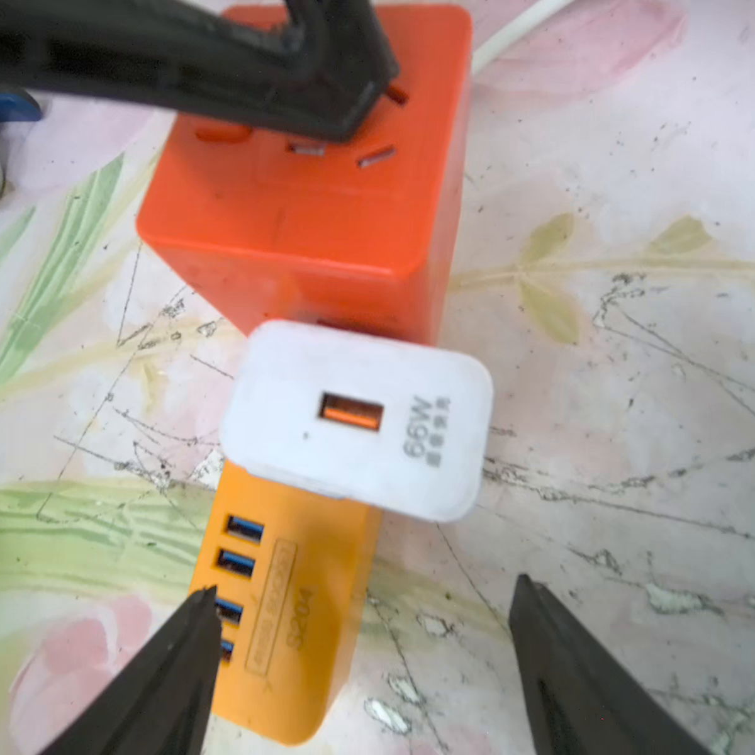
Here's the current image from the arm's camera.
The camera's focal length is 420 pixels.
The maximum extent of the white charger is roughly 0.051 m.
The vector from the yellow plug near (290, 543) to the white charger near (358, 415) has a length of 0.047 m.
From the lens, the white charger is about 0.083 m away.
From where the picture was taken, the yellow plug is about 0.110 m away.
